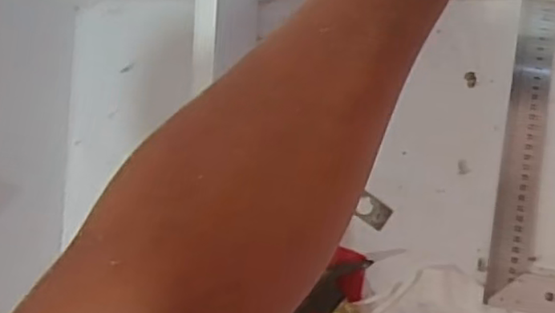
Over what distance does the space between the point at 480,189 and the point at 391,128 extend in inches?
4.25

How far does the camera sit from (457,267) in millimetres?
596

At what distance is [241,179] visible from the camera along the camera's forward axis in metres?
0.248

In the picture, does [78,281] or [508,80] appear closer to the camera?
[78,281]

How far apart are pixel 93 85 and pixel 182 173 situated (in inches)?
19.39

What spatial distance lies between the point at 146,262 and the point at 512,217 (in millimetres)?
432

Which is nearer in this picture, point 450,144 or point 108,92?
point 450,144

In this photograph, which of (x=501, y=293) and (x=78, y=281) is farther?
(x=501, y=293)

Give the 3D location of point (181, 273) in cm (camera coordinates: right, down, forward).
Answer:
(-3.2, 4.1, 24.1)

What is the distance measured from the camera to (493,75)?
1.937ft

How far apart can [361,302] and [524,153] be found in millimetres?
214

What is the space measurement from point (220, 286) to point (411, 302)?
15.76 inches

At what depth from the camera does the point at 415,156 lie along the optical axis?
0.623 metres

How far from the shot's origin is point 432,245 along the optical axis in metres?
0.608

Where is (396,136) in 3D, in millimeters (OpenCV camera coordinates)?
(122, -19, 630)

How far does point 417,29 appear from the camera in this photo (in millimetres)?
273

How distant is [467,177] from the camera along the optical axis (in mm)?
601

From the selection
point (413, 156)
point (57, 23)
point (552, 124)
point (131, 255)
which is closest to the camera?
point (131, 255)

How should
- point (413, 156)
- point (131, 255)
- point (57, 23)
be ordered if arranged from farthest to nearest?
1. point (57, 23)
2. point (413, 156)
3. point (131, 255)

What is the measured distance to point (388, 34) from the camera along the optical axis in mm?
262

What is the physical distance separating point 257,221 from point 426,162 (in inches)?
15.68

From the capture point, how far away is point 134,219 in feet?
0.808

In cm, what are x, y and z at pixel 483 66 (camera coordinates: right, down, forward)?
(20.4, -8.9, 59.6)
